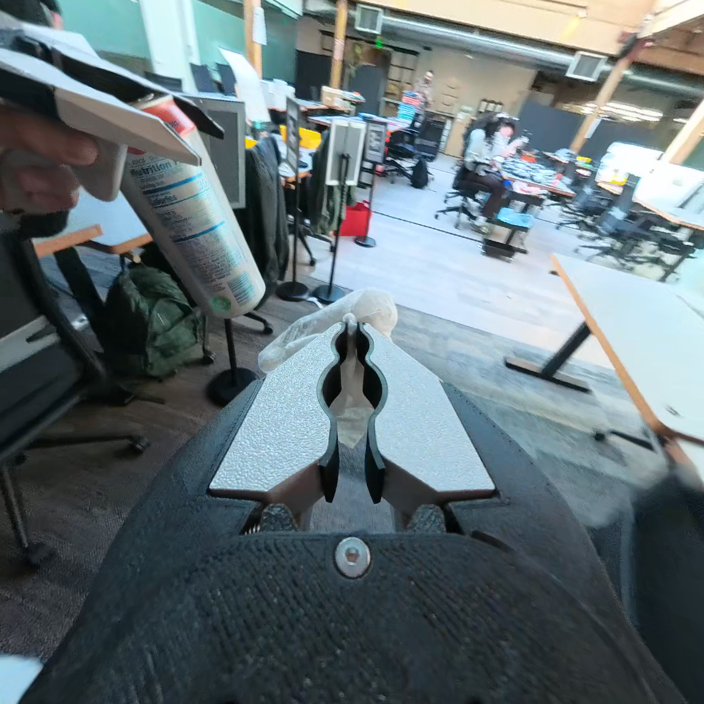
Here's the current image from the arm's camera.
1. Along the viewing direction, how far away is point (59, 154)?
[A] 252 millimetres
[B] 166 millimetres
B
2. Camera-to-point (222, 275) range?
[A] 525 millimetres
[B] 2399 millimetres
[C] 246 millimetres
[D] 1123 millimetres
C
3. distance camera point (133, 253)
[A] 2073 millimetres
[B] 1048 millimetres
B
